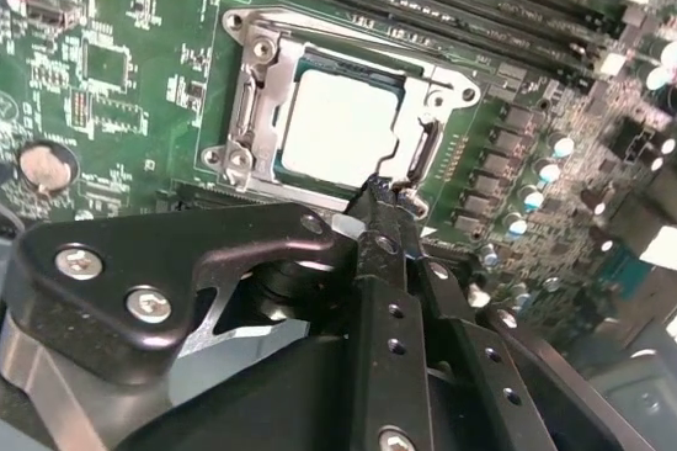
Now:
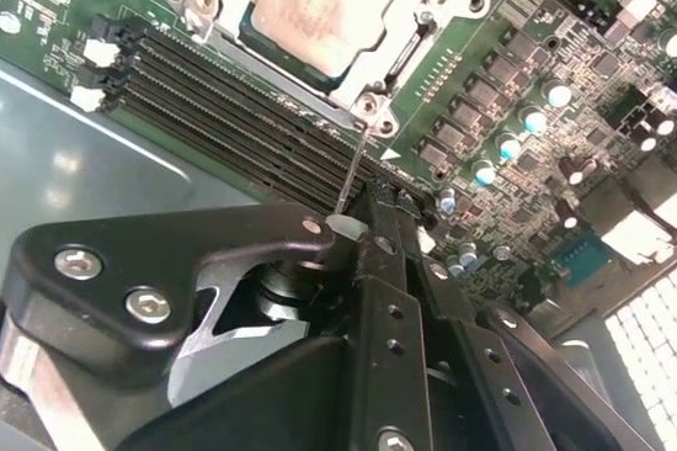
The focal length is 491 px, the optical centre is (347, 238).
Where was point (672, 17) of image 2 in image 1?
[643, 55]
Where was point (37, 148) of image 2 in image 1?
hidden
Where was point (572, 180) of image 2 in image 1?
[597, 211]
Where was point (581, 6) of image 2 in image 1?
[560, 71]
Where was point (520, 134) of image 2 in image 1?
[537, 184]
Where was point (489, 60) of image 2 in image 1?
[493, 134]
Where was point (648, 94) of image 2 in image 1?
[642, 120]
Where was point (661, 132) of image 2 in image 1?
[665, 151]
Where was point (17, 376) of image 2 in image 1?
on the gripper
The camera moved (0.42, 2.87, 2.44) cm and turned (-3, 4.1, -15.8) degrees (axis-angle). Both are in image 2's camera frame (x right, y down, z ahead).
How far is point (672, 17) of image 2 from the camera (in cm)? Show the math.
In image 1: (643, 55)
Lens distortion: small
Without the rotation = (643, 55) rotated by (3, -4.1, 15.8) degrees = (642, 115)
Shift in y = 115 − 17 = 98 px
Pixels from centre = 115 − 238 = -123 px
Depth = (focal length × move down − pixels from centre × move ahead) ÷ shift = (491 × 2.87 − (-123) × 2.44) ÷ 98 = (1409.17 − (-300.12)) ÷ 98 = 1709.29 ÷ 98 = 17.4 cm
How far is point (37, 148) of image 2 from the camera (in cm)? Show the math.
In image 1: hidden, so can't triangulate
Estimated depth ≈ 18.3 cm
